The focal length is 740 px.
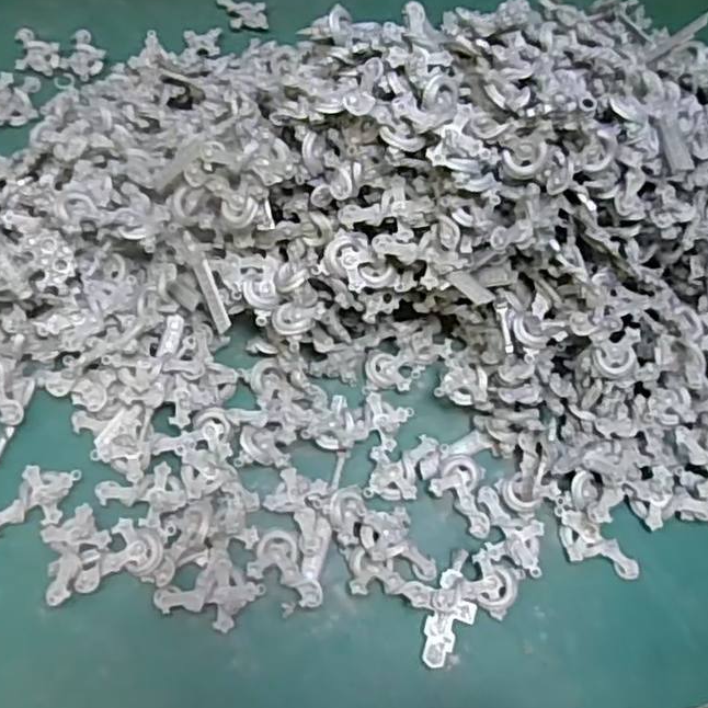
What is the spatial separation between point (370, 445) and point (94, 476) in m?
0.15

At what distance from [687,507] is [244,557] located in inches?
9.40

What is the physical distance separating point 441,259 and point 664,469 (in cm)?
17.5

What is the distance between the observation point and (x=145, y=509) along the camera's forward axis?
387 millimetres

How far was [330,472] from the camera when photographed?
41.5 centimetres

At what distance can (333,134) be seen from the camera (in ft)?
1.22

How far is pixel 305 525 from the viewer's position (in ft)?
1.27

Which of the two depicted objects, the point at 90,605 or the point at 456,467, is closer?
the point at 90,605

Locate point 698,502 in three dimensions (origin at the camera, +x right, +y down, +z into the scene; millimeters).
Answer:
(188, 80, 406)

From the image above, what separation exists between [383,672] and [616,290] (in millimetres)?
245

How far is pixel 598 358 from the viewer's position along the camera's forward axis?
0.41 meters

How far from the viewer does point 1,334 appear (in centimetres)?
41.6

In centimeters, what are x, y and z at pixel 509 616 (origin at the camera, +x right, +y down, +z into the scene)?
(8.0, 13.4, 38.4)

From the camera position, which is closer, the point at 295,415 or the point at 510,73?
the point at 510,73

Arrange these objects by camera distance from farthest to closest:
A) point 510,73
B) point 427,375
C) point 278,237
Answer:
point 427,375, point 278,237, point 510,73

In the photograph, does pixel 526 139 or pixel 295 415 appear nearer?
pixel 526 139

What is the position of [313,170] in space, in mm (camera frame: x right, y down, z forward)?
(-20, -95, 374)

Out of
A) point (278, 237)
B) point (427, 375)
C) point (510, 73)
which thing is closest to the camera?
point (510, 73)

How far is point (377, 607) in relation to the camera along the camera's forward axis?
378mm

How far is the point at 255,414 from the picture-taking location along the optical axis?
0.41 meters

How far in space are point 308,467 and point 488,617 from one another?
12.2cm

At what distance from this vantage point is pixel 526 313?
0.41 meters

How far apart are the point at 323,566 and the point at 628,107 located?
28.2 cm
